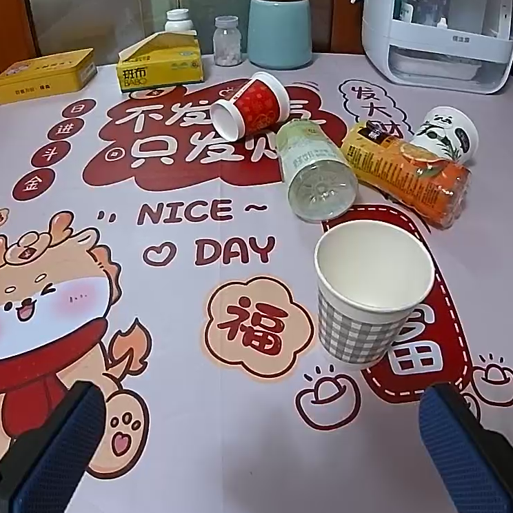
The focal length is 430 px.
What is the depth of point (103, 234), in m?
0.387
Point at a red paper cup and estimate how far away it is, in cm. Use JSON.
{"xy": [261, 103], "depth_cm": 46.7}
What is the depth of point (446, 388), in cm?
10.3
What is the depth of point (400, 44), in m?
0.563
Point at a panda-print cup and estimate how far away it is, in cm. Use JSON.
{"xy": [449, 134], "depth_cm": 40.6}
